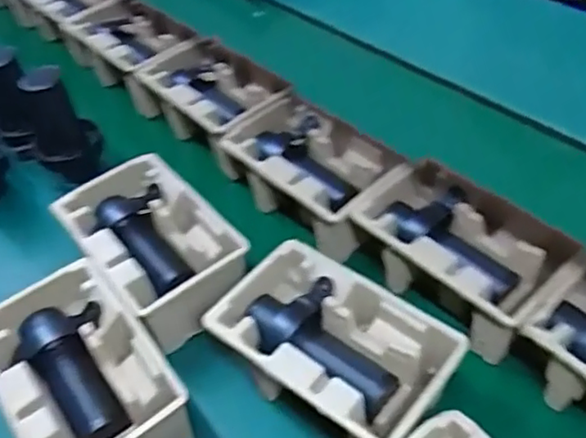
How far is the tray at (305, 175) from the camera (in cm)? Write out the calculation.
Edge pixels: (224, 151), (362, 232)
True span ≈ 21.2 cm
Span in pixels = √((362 − 224)² + (232 − 151)²) = 160 px
Focal length ≈ 610 px
Depth = focal length × true span ÷ span in pixels = 610 × 21.2 ÷ 160 = 80.8 cm
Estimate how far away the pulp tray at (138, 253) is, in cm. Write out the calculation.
Edge pixels: (79, 186), (201, 330)
True span ≈ 23.1 cm
Span in pixels = √((201 − 79)² + (330 − 186)²) = 189 px
Depth = focal length × true span ÷ span in pixels = 610 × 23.1 ÷ 189 = 74.6 cm
